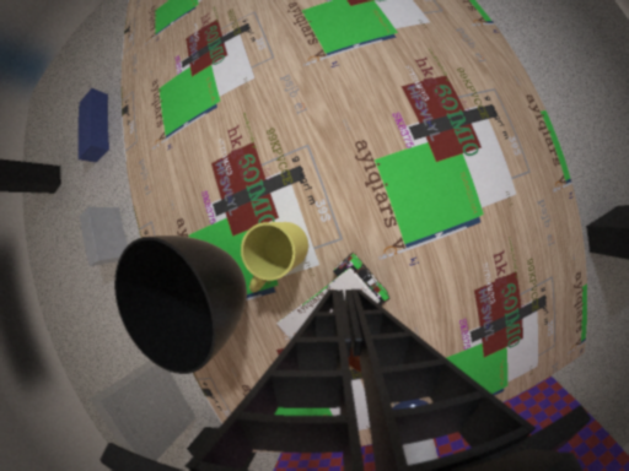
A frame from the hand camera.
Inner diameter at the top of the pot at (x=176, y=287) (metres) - 0.191 m
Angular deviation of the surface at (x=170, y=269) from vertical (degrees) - 18°
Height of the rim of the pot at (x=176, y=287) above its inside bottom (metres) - 0.136 m
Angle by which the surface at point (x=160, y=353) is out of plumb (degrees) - 2°
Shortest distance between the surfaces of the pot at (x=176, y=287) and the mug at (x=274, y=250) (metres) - 0.017 m
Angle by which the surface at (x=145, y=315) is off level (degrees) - 85°
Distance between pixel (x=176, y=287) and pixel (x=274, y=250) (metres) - 0.216 m
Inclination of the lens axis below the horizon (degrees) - 79°
